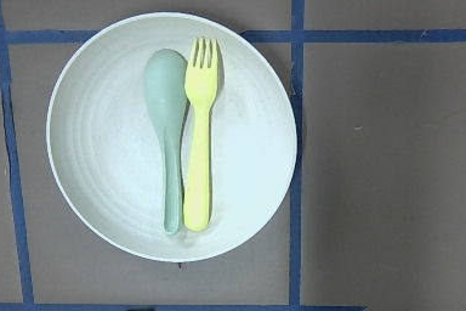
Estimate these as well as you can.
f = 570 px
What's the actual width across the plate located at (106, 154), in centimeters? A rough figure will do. 20 centimeters
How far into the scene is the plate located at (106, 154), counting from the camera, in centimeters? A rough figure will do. 47 centimeters
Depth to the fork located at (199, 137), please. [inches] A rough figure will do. 18 inches
